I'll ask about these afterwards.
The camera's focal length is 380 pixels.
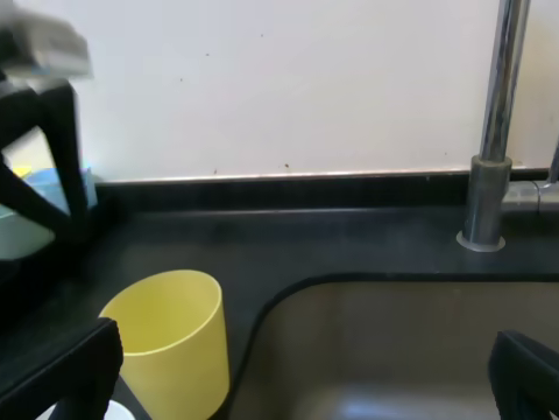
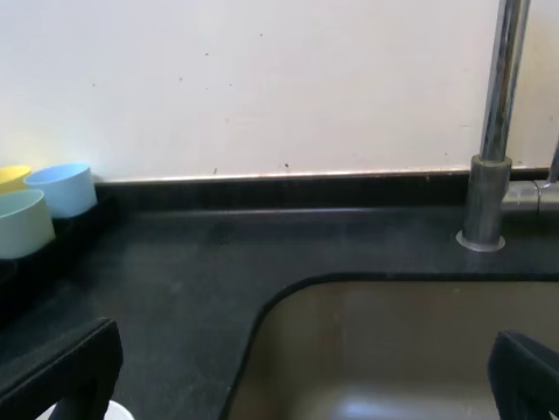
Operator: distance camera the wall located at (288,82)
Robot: 448 millimetres
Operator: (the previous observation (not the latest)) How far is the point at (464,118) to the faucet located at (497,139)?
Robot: 99 millimetres
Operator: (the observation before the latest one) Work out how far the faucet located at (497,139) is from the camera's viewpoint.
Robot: 338 millimetres
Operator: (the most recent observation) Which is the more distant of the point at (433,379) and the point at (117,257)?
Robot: the point at (117,257)
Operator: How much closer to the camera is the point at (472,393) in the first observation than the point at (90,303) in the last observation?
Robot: 136 millimetres
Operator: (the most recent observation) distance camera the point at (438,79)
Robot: 415 millimetres
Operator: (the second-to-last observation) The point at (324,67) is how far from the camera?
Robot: 433 millimetres
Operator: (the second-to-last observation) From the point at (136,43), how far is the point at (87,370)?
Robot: 459 millimetres
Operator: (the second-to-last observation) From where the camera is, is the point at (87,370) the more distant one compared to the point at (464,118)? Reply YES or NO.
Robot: NO
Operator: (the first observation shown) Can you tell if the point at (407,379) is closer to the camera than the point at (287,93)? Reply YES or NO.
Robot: YES
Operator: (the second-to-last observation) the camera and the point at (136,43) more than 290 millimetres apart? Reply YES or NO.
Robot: YES
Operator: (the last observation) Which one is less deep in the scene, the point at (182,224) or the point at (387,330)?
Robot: the point at (387,330)
